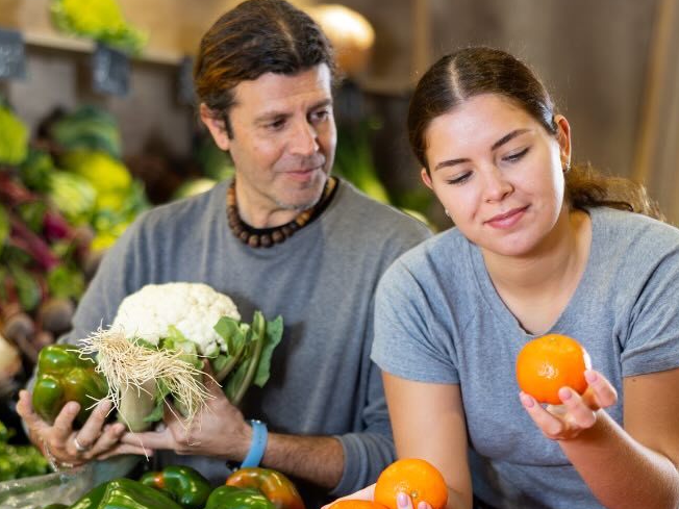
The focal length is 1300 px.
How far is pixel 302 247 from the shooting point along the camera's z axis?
8.52 feet

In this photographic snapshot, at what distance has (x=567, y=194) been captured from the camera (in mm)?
2144

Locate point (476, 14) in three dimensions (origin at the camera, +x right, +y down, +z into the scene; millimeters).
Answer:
(588, -1035, 5658)

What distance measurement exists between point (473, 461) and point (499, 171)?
58 cm

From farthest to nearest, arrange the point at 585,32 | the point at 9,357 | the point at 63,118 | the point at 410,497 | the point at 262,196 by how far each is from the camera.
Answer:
the point at 585,32 > the point at 63,118 > the point at 9,357 > the point at 262,196 > the point at 410,497

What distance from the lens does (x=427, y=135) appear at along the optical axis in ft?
6.42

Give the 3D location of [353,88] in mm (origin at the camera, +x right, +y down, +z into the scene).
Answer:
(52, -617, 4869)

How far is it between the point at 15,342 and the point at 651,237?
6.94 ft

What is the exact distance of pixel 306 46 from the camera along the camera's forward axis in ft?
8.05

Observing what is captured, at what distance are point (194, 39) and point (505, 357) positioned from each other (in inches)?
120

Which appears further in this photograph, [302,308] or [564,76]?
[564,76]

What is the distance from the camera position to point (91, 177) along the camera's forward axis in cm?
416

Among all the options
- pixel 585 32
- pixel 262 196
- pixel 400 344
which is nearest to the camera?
pixel 400 344

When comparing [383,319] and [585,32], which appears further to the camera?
[585,32]

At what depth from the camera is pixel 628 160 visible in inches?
211

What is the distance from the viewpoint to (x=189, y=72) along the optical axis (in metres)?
4.33

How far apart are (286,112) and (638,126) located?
3.23 m

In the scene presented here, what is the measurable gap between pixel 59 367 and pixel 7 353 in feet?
4.14

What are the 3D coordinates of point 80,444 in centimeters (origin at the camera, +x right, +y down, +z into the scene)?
(-45, 33, 224)

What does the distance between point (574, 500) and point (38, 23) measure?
279 centimetres

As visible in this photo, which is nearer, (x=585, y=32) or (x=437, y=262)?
(x=437, y=262)

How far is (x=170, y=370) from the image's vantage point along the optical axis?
2.17 m

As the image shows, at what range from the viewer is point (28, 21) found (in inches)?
167
